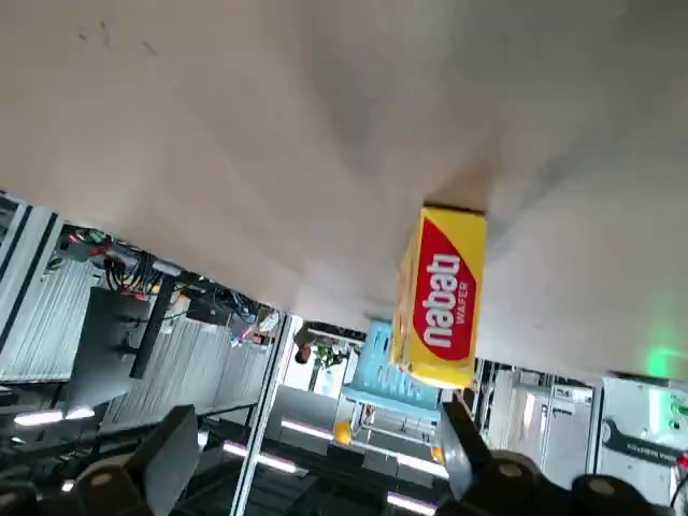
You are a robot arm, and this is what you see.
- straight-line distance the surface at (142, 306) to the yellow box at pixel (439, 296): 1.252 metres.
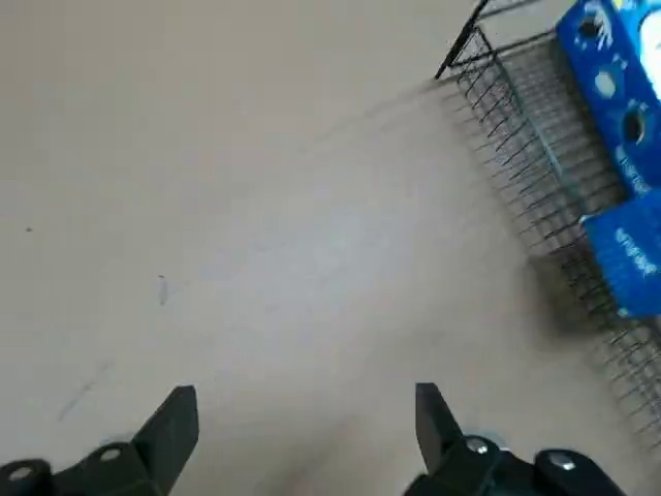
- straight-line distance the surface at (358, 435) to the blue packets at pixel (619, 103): 0.312 metres.
